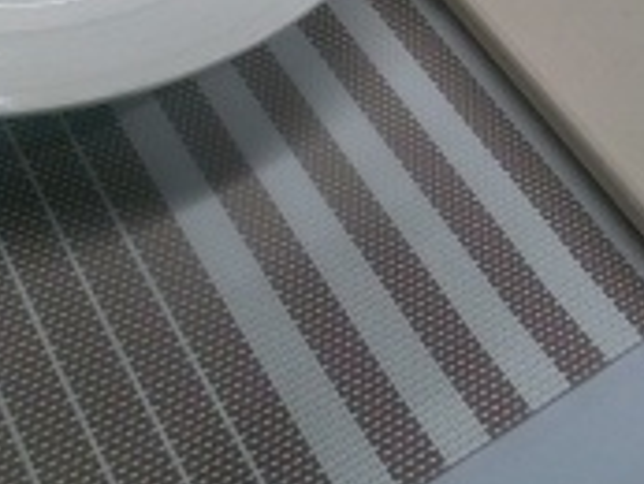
Prompt: Camera-to-surface at (336, 344) range?
Response: 178 millimeters

Prompt: The surface at (336, 344) is how far from the surface at (76, 400)?
Response: 56 millimeters

Prompt: Report the point-to-point distance between the surface at (452, 206) and the surface at (27, 173).
Response: 102 millimeters

